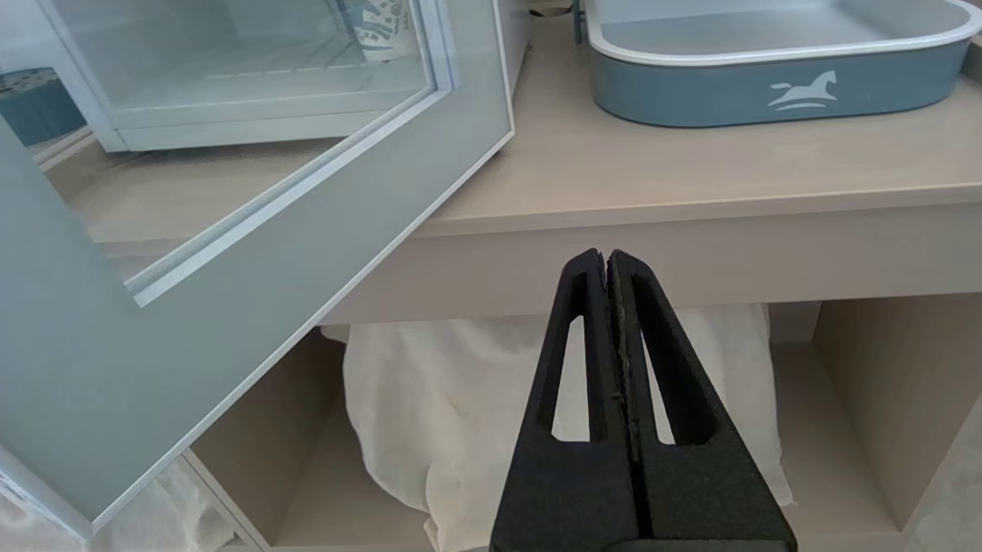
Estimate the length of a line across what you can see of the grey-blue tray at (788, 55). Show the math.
Physical size ≈ 31.4 cm
Edges: (590, 55), (966, 55)
Size in pixels = 966 - 590 = 376 px
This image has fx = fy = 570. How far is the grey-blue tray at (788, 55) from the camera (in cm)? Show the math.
Distance from the camera = focal length × physical size / size in pixels = 570 × 31.4 / 376 = 47.6 cm
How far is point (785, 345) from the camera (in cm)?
93.2
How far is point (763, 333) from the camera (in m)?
0.668
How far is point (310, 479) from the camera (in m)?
0.826
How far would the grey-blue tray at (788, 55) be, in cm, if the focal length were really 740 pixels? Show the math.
Distance from the camera = focal length × physical size / size in pixels = 740 × 31.4 / 376 = 61.8 cm
